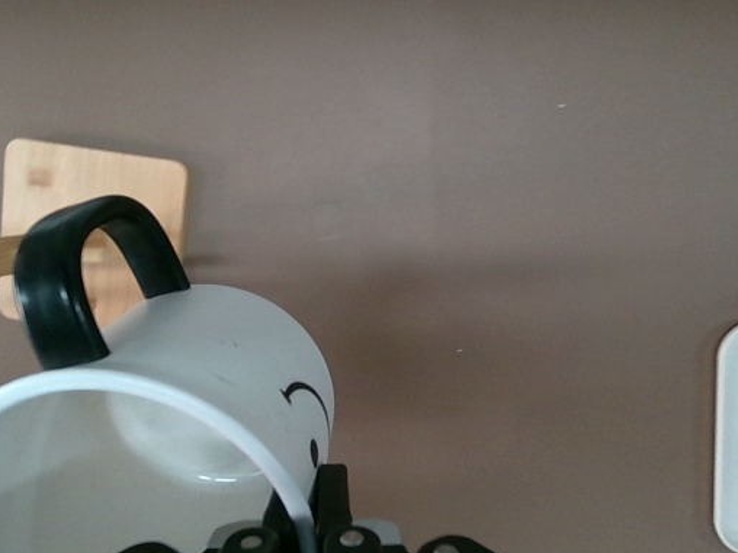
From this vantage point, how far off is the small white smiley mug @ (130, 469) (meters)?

It's about 0.197 m away.

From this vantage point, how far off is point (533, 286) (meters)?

It's about 0.492 m away.

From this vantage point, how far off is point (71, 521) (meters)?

It's about 0.168 m away.

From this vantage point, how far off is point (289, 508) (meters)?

It's about 0.131 m away.

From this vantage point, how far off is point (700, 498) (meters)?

It's about 0.514 m away.

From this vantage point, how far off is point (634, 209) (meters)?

It's about 0.482 m away.

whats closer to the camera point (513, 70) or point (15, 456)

Point (15, 456), by the look of it.

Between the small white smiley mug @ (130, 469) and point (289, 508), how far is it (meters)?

About 0.095 m apart.

